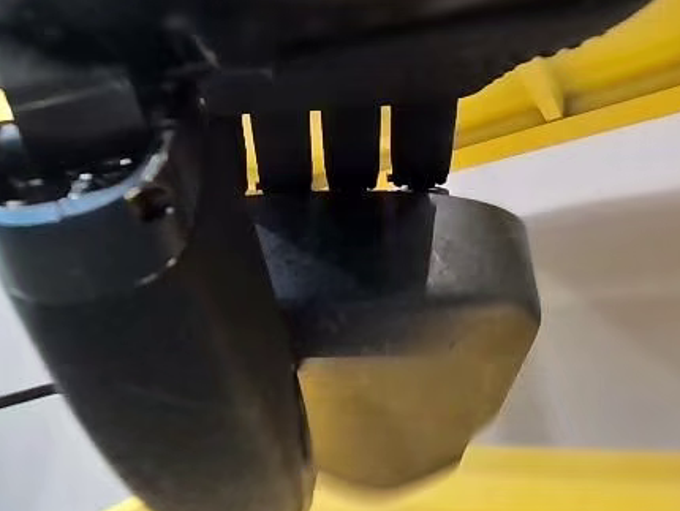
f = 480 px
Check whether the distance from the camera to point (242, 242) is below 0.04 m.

no

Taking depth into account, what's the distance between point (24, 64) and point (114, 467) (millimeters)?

64

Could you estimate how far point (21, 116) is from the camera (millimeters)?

53

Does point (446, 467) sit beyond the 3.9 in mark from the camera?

yes

